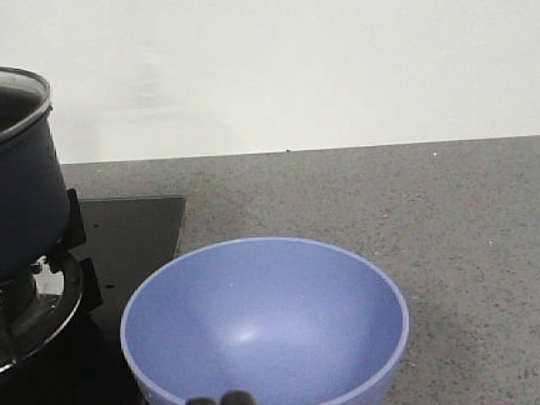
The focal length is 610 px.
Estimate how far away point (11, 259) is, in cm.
38.2
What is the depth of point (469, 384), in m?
0.367
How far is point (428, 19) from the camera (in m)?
0.585
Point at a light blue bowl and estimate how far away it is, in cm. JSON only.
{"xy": [293, 321], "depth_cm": 40.1}
